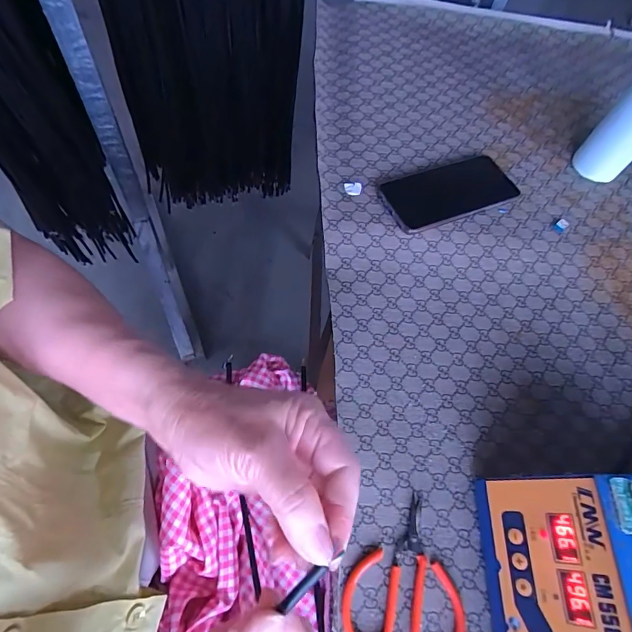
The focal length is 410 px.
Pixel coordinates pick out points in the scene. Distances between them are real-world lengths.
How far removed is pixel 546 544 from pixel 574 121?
511 millimetres

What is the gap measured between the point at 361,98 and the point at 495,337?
34.1cm

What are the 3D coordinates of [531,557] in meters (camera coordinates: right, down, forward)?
(0.150, 0.168, 0.288)

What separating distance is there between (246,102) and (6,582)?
2.591ft

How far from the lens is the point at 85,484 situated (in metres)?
0.285

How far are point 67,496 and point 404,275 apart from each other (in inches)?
13.32

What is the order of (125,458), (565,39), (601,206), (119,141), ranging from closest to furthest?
1. (125,458)
2. (601,206)
3. (565,39)
4. (119,141)

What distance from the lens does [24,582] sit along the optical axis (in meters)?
0.211

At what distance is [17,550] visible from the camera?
0.208m

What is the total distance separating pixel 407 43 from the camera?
22.88 inches

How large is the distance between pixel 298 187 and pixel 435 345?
0.978 m

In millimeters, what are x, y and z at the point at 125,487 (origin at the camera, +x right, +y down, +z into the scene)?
(-137, 123, 297)

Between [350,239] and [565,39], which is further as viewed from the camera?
[565,39]

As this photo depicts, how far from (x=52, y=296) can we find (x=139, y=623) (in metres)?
0.219

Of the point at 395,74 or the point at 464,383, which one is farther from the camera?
the point at 395,74

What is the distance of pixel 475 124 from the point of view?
52.3cm

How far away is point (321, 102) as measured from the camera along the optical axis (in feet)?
1.704

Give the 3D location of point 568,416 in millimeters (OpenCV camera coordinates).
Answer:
(231, 92, 378)

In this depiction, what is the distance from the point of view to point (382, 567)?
12.57 inches

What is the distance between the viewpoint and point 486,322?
0.415m

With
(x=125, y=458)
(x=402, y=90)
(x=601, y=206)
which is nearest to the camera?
(x=125, y=458)

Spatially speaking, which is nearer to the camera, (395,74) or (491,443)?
(491,443)

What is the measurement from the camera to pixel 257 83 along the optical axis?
2.416 feet
